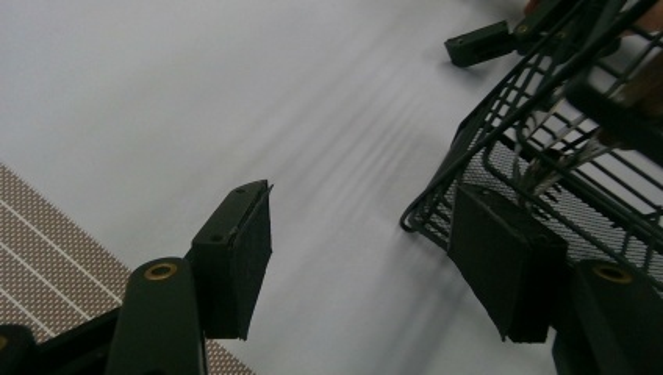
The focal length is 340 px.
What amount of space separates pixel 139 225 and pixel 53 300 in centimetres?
4.7

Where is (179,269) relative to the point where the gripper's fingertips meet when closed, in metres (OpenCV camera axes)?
(-0.040, 0.009, -0.046)

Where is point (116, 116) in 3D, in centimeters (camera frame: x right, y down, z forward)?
(-12.0, -4.0, 18.7)

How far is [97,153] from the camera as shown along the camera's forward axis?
0.179 meters

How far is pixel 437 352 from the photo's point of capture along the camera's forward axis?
0.572 ft

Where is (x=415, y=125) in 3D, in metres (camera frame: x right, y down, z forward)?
(0.055, -0.041, 0.223)

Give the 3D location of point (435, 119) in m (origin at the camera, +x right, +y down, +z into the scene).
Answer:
(0.070, -0.046, 0.228)

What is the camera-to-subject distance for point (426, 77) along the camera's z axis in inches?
9.42

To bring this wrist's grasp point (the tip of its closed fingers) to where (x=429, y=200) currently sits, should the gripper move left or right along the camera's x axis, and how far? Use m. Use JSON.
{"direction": "right", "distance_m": 0.039}

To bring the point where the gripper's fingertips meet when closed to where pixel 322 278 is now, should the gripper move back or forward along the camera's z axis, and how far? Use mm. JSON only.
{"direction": "forward", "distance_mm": 64}

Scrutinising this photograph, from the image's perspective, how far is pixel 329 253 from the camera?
183 millimetres

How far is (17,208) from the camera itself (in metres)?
0.162

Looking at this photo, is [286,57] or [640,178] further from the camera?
[640,178]

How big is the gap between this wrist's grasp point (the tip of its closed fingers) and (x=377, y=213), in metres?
0.085

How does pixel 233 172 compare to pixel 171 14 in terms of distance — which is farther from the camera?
pixel 171 14

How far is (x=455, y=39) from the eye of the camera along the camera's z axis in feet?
0.751

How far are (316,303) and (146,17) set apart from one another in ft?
0.668

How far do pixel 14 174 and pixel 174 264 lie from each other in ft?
0.526

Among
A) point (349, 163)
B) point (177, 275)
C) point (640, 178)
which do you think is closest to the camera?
point (177, 275)

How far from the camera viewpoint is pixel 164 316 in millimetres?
56

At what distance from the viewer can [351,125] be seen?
0.702 feet

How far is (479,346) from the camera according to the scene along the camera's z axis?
0.179 metres

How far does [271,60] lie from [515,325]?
201 mm

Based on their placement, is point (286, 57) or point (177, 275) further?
point (286, 57)

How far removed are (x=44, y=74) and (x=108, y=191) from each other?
0.081m

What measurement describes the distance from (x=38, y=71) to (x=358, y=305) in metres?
0.218

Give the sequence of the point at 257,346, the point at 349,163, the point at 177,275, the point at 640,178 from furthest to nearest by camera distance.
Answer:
the point at 640,178 → the point at 349,163 → the point at 257,346 → the point at 177,275
